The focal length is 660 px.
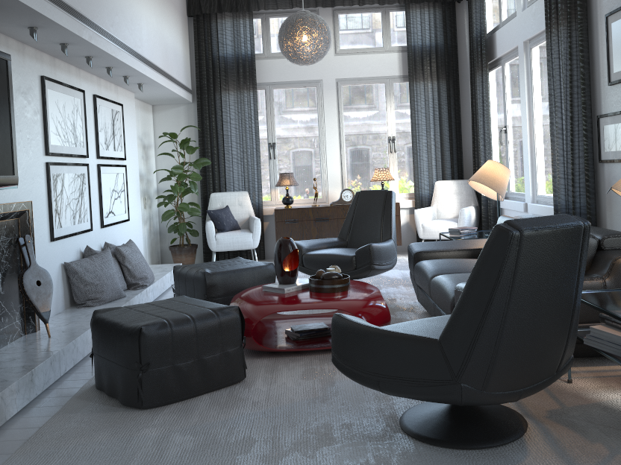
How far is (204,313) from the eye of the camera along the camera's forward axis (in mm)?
3136

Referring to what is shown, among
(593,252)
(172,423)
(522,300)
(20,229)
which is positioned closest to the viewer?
(522,300)

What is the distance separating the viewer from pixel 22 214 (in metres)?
3.81

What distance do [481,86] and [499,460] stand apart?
5398 millimetres

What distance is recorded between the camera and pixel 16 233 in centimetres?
377

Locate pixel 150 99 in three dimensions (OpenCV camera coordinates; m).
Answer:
(-1.75, -1.46, 7.15)

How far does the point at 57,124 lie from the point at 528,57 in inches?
160

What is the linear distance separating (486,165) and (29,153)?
3.34 meters

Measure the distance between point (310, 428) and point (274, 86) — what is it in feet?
18.6

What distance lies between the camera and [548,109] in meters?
5.59

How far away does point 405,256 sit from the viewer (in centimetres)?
738

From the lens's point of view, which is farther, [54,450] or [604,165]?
[604,165]

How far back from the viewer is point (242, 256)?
7743mm

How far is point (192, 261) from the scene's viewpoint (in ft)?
24.0

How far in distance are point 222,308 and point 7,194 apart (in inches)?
60.2

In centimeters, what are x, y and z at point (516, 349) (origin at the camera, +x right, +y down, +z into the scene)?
(66, 38, 217)

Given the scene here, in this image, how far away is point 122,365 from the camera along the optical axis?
9.81ft

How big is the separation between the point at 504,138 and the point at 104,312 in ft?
16.2

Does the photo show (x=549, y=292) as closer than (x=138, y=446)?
Yes

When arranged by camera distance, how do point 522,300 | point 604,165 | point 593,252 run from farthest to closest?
point 604,165 → point 593,252 → point 522,300

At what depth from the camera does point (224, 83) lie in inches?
299

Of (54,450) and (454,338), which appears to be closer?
(454,338)

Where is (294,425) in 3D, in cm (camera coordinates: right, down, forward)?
(-6, 76, 267)
